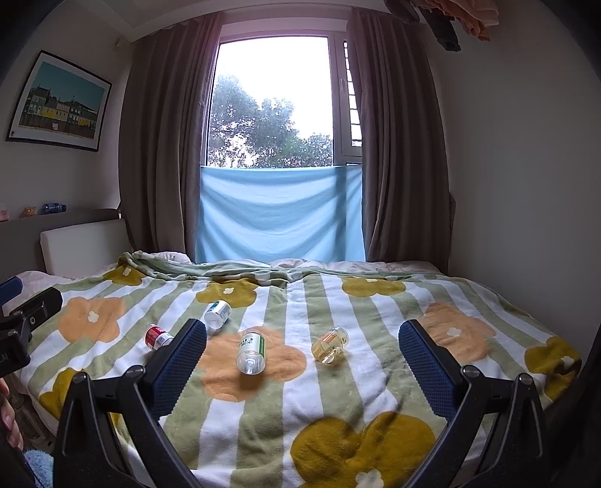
The camera sees the spot at (227, 113) at a depth of 132.2 cm.
From the camera's viewpoint, the farther of the spot at (314, 72) and the spot at (172, 100) is the spot at (314, 72).
Given the spot at (254, 351) and the spot at (141, 183), the farther one from the lens is the spot at (141, 183).
The picture puts the spot at (446, 131) at a depth of 114.6 cm.
Measured point to point, the spot at (172, 100) and the spot at (254, 351) are 149.7 cm apart.
The camera's distance to the spot at (286, 151) comes out to 141.6 cm.
